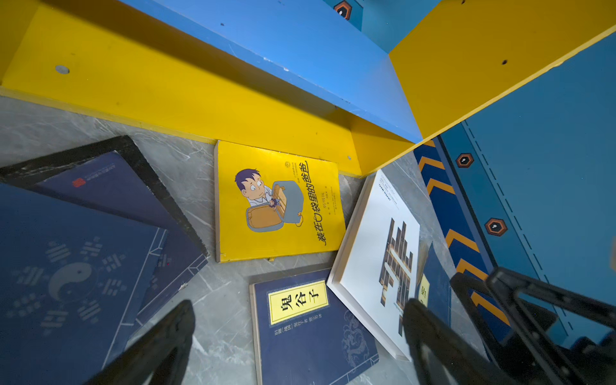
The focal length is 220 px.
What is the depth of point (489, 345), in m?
0.200
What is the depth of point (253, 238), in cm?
26.4
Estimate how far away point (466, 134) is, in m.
0.669
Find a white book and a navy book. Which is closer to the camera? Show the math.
White book: at (373, 277), depth ≈ 32.8 cm
Navy book: at (80, 255), depth ≈ 15.9 cm
Depths: 15.9 < 32.8
Answer: navy book
